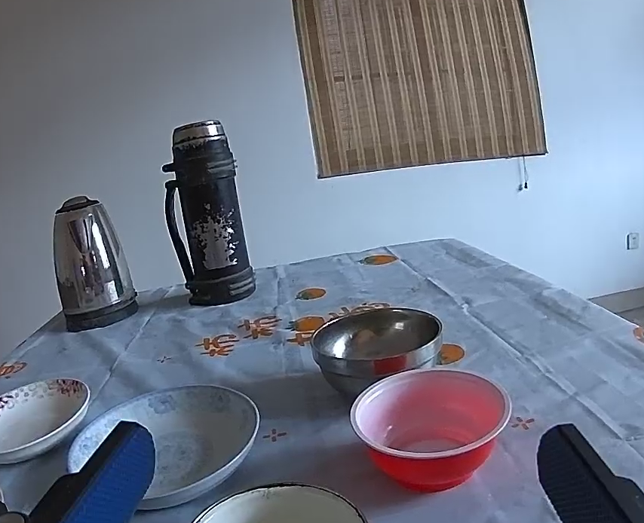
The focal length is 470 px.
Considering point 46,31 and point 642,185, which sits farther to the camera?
point 642,185

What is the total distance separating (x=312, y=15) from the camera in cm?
197.7

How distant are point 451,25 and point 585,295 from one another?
1639 millimetres

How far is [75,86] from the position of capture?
1915 mm

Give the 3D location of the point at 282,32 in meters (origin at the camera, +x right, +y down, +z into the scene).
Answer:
(-0.192, -1.066, 1.959)

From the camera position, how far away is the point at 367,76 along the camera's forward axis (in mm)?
2059

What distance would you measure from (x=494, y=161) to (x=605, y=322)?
5.995 ft

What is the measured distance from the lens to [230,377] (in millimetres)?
526

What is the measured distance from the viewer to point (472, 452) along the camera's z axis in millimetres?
263

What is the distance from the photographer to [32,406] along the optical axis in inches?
18.87

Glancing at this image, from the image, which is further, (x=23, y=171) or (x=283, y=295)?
(x=23, y=171)

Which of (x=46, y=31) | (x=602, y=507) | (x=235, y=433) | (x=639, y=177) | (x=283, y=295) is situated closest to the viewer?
(x=602, y=507)

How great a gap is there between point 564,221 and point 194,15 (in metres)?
2.15

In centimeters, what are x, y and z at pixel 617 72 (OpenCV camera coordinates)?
(166.0, -111.4, 208.8)

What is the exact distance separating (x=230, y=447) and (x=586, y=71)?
259.0 centimetres

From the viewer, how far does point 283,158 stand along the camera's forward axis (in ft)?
6.83

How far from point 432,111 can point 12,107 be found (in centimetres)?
212.7

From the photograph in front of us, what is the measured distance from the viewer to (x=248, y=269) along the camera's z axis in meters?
0.86

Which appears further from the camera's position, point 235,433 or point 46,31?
point 46,31

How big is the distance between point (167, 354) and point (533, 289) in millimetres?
553

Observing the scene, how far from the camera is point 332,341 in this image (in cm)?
47.0

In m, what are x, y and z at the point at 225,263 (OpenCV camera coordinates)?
(-0.175, 0.002, 0.825)

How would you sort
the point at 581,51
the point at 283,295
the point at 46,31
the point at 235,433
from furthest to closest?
1. the point at 581,51
2. the point at 46,31
3. the point at 283,295
4. the point at 235,433
